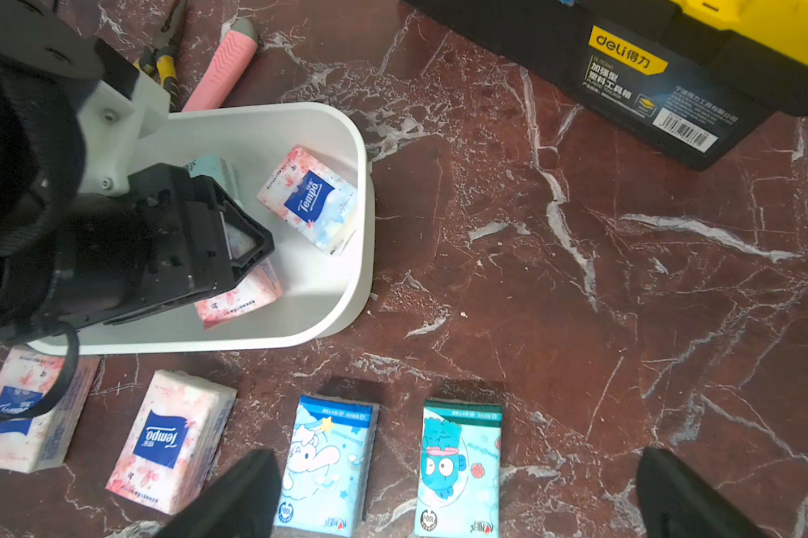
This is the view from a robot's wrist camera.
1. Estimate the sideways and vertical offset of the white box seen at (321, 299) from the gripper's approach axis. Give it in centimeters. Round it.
Left 11 cm; down 8 cm
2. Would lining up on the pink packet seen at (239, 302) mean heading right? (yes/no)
No
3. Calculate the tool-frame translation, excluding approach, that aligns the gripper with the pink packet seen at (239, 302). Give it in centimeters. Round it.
Left 16 cm; down 7 cm
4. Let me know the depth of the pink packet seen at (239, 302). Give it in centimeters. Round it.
Around 28 cm
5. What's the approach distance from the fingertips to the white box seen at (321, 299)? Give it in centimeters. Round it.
Around 19 cm
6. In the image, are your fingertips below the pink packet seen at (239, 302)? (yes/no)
Yes
